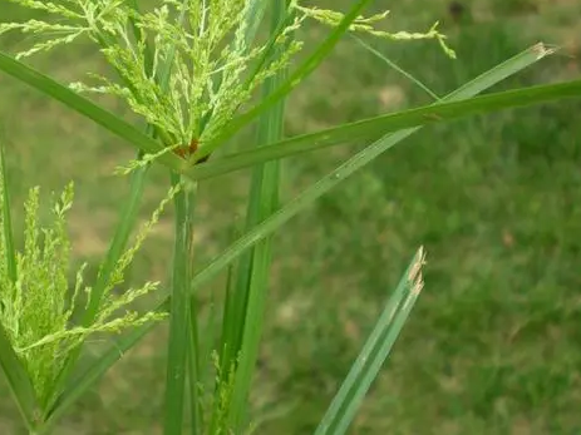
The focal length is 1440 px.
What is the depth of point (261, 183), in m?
0.345
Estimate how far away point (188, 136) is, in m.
0.288
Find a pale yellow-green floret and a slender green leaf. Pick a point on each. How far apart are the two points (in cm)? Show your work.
Pale yellow-green floret: at (188, 8), depth ≈ 29.7 cm
Slender green leaf: at (291, 213), depth ≈ 30.9 cm
Offset across the image ≈ 4.9 cm
Depth offset = 30.9 - 29.7 = 1.2 cm
Total distance = sqrt(offset across the image^2 + depth offset^2) = sqrt(4.9^2 + 1.2^2) = 5.0 cm
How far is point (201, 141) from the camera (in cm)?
28.7
